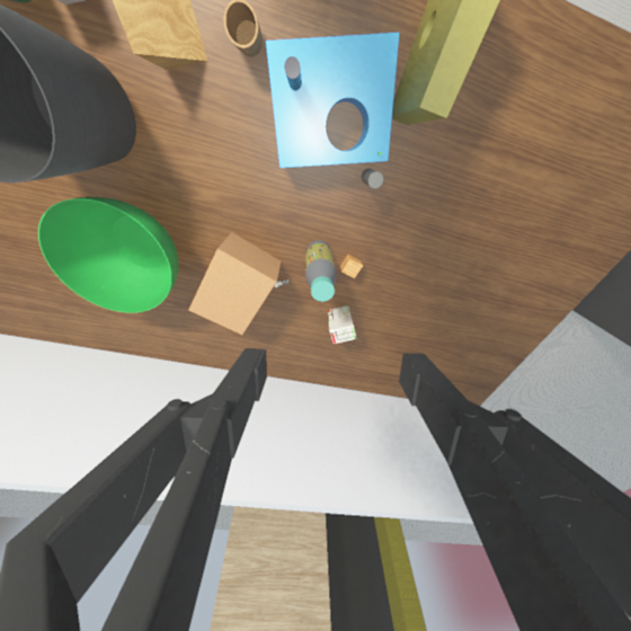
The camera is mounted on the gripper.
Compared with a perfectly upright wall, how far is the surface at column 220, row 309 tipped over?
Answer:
90°
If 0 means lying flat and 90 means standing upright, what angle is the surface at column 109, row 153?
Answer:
85°
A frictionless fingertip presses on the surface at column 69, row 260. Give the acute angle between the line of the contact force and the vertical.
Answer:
78°
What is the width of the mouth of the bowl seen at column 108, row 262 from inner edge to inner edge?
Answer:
16.4 centimeters
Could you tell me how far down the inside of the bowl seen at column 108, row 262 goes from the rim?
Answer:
8.6 centimeters
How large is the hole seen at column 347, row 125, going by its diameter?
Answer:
5.5 centimeters
